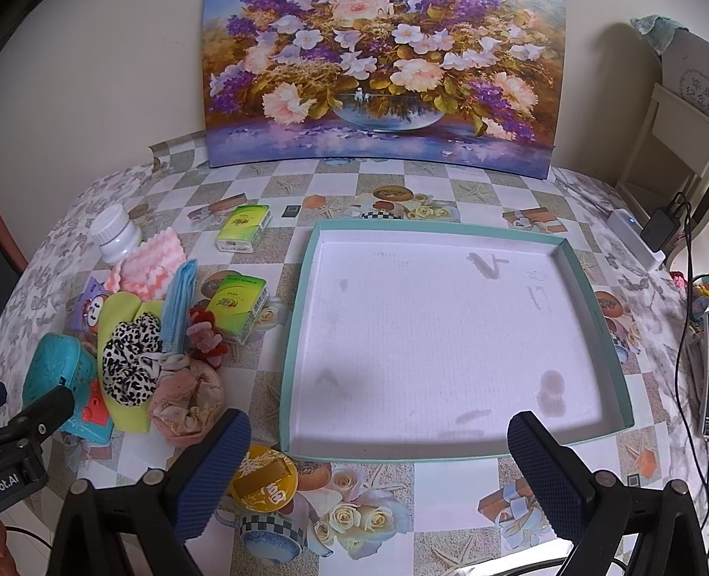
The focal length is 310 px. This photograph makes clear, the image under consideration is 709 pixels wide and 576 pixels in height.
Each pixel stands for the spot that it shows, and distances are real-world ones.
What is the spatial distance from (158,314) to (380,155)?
396 millimetres

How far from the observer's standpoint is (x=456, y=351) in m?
0.26

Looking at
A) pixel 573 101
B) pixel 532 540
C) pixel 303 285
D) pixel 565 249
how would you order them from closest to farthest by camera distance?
pixel 532 540
pixel 303 285
pixel 565 249
pixel 573 101

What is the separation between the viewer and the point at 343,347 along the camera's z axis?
0.27 meters

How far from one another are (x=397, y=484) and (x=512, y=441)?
14.1 centimetres

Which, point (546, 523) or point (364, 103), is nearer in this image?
point (546, 523)

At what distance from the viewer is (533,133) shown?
1.351 feet

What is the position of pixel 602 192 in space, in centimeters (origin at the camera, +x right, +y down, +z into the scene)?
(48.8, -21.1, 45.4)

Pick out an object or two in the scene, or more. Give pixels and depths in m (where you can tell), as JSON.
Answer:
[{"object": "pink-and-white towel", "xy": [150, 263]}, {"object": "leopard-print scrunchie", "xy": [130, 359], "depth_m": 0.222}, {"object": "red scrunchie", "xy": [205, 339], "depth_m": 0.232}, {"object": "white pill bottle", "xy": [115, 238], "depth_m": 0.267}, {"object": "yellow-green cloth", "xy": [125, 314], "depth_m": 0.254}, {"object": "pink scrunchie", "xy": [185, 399], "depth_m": 0.214}]

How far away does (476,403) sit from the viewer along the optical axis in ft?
0.74

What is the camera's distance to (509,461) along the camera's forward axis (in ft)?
0.64

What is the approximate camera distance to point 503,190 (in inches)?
16.49

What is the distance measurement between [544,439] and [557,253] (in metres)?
0.33

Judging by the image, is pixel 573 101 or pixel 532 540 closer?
pixel 532 540

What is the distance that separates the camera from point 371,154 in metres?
0.47

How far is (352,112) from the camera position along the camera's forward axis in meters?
0.44

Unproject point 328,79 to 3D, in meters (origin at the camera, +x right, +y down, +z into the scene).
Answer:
(-0.046, -0.331, 0.408)

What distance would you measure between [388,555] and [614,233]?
544 mm
